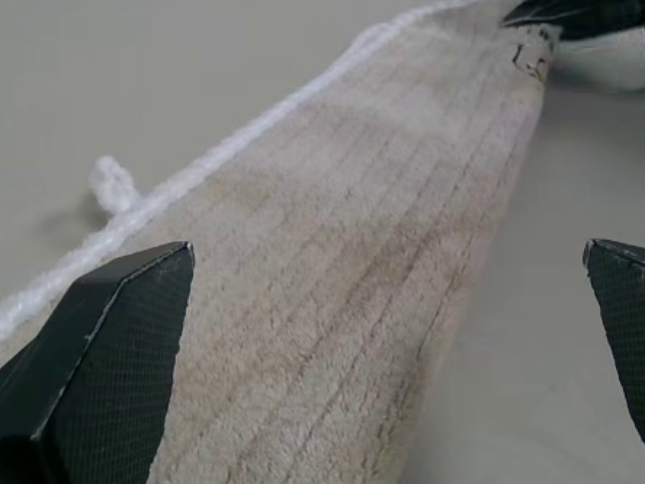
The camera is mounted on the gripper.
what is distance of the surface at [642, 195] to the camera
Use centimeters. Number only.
23.2

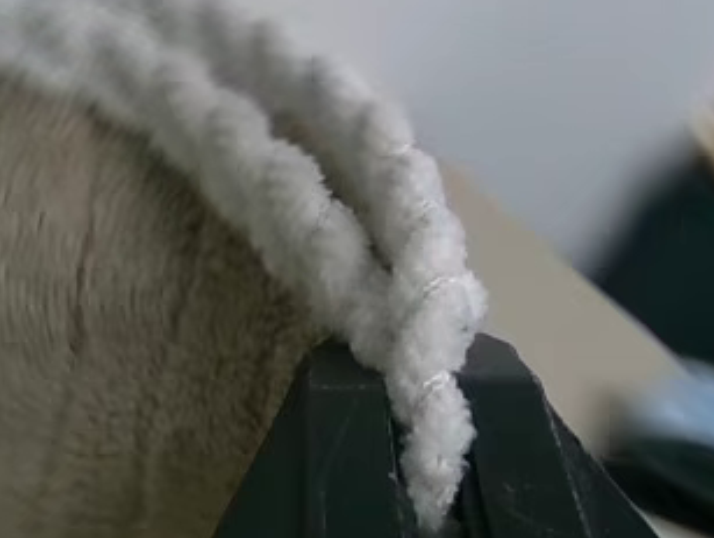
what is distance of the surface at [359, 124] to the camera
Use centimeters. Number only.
8.7

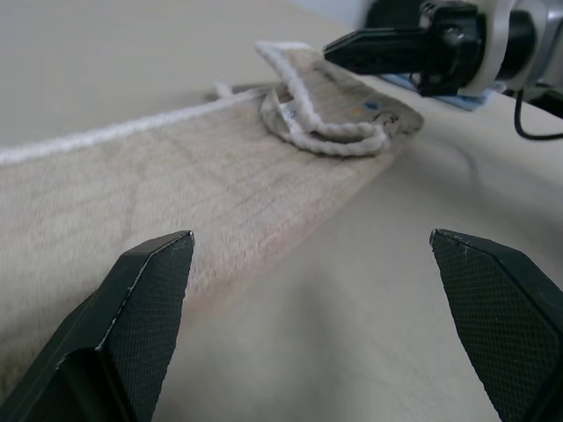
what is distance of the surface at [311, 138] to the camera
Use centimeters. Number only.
22.3

